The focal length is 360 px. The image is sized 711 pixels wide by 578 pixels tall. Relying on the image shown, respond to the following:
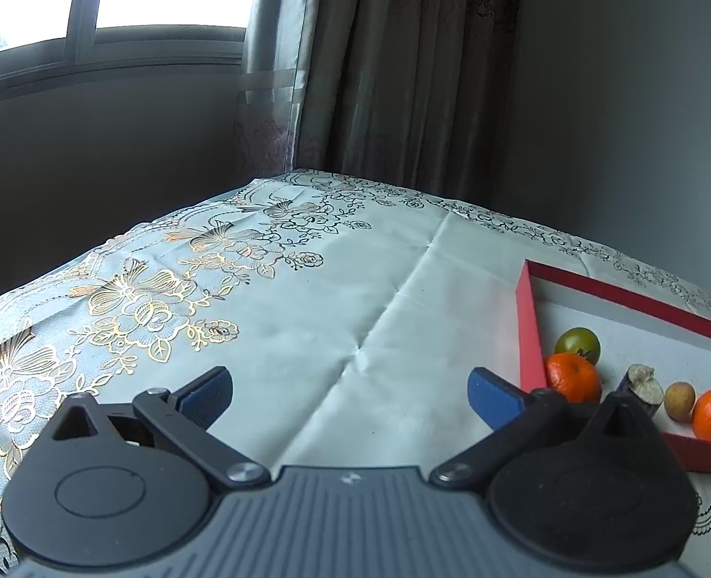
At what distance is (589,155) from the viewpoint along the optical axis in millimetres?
903

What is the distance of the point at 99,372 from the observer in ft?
0.538

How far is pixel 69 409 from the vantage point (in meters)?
0.073

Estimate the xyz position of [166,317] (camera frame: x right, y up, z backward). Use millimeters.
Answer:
(-129, -20, -218)

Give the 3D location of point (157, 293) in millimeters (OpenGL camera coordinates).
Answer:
(-148, -4, -239)

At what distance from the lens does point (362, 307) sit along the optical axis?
0.260 meters

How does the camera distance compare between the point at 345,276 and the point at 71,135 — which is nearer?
the point at 345,276

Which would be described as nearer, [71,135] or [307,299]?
[307,299]

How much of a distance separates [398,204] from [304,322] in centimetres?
30.3

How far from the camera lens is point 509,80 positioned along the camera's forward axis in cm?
100.5

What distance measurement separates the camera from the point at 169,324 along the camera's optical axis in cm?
21.3

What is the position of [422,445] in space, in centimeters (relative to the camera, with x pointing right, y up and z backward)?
(3.3, -7.7, -16.2)

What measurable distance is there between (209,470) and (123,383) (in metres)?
0.143

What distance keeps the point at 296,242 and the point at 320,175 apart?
0.981ft

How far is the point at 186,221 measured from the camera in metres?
0.358

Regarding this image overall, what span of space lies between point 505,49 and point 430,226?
1.006 m

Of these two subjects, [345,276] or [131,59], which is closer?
[345,276]

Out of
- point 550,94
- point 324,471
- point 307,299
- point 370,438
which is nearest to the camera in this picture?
point 324,471

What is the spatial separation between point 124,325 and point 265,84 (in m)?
0.584

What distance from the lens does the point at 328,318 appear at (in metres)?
0.244

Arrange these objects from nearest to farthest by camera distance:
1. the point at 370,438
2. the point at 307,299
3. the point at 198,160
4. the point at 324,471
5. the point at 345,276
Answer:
the point at 324,471 < the point at 370,438 < the point at 307,299 < the point at 345,276 < the point at 198,160

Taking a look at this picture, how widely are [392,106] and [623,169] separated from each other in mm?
756

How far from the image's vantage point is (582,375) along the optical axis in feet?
0.545
